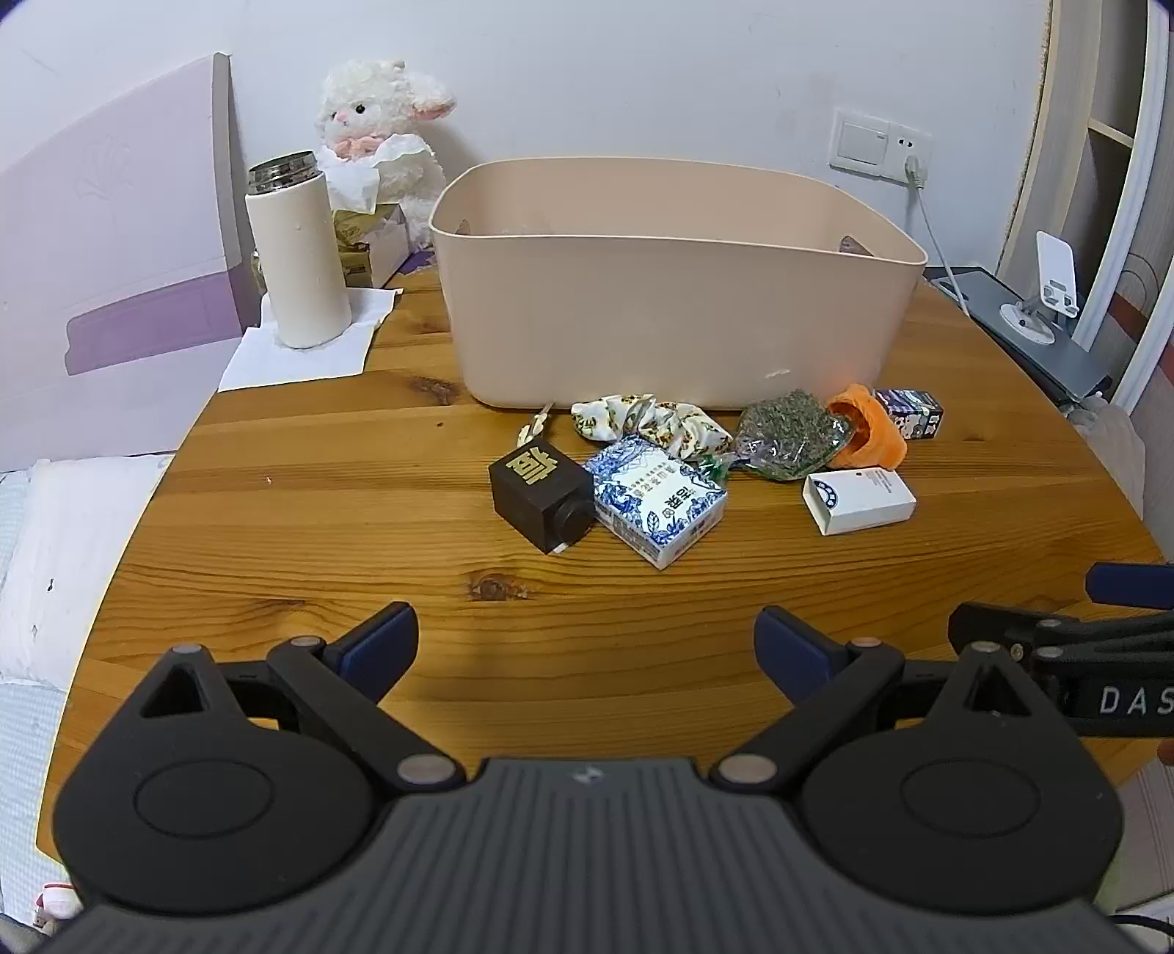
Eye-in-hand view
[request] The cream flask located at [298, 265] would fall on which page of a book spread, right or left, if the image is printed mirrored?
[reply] Right.
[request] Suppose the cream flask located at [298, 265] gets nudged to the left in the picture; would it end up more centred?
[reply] No.
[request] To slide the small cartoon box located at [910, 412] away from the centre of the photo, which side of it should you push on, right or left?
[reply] Left.
